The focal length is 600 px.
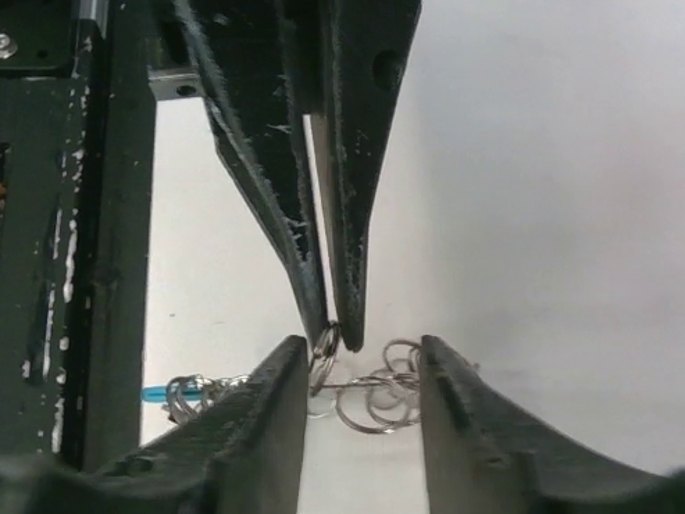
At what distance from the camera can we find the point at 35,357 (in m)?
0.323

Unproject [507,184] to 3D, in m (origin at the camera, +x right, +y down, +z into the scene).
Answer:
(0.104, -0.045, 0.370)

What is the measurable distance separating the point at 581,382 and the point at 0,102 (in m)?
0.379

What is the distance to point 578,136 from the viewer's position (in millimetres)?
383

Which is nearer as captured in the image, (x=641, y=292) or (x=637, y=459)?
(x=637, y=459)

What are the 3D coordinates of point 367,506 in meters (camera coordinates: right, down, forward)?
(0.013, 0.131, 0.309)

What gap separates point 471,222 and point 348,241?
0.728 ft

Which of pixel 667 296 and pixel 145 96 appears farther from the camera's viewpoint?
pixel 145 96

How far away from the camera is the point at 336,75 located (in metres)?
0.133

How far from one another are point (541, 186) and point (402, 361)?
143 mm

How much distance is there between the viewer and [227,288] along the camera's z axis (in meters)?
0.341

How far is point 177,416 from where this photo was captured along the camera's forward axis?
1.045ft

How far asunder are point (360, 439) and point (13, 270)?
21.2 centimetres

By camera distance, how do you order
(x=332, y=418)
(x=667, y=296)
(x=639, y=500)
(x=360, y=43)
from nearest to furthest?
(x=639, y=500)
(x=360, y=43)
(x=332, y=418)
(x=667, y=296)

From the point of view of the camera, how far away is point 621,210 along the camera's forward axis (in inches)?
14.54

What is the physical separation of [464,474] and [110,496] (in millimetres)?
59

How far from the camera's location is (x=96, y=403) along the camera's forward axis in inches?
12.96

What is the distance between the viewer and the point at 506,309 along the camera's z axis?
346 millimetres

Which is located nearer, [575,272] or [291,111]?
[291,111]

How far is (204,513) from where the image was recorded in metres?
0.057

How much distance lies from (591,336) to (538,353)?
0.114ft

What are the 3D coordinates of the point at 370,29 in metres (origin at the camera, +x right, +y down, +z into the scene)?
(0.006, -0.048, 0.129)

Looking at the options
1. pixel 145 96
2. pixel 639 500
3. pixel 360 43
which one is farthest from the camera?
pixel 145 96
